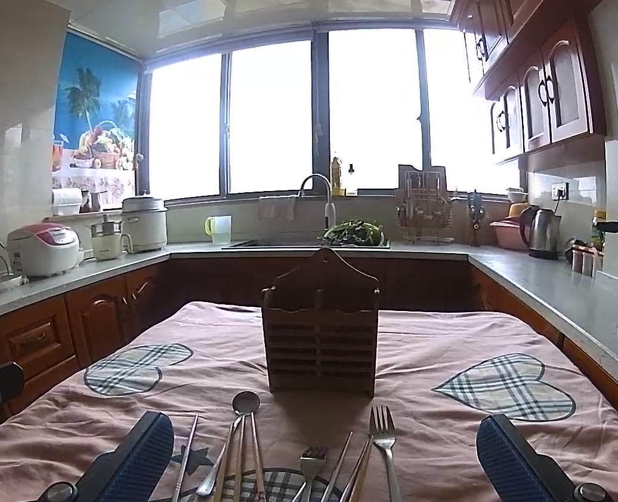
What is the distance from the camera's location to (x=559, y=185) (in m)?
1.568

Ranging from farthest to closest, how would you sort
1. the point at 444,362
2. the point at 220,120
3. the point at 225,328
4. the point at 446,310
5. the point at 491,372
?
the point at 220,120 > the point at 446,310 > the point at 225,328 > the point at 444,362 > the point at 491,372

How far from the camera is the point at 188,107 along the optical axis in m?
2.492

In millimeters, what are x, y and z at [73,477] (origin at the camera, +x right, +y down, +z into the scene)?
(-243, 213, 260)

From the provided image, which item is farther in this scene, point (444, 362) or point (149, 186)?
point (149, 186)

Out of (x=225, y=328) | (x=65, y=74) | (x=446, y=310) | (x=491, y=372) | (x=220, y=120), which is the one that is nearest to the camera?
(x=491, y=372)

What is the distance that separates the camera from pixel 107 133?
2.161 meters

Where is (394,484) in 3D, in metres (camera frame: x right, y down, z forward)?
(0.075, 0.204, 0.270)

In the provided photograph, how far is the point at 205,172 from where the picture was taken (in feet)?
8.248

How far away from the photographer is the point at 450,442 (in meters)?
0.329

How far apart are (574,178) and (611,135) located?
28.80 inches

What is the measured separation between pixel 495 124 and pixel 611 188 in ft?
3.779

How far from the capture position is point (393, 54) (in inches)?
85.62

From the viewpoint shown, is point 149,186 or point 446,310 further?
point 149,186

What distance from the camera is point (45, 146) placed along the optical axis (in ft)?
4.966

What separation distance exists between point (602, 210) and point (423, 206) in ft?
3.041

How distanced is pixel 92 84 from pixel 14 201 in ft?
3.431

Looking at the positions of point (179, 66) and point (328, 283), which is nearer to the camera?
point (328, 283)

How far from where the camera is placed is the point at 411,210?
6.133ft

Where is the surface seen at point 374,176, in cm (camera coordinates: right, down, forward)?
(40.6, -47.8, 227.3)

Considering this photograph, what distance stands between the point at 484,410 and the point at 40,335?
4.134 ft

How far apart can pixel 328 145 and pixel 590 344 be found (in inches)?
81.32

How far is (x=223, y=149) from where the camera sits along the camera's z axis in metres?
2.452
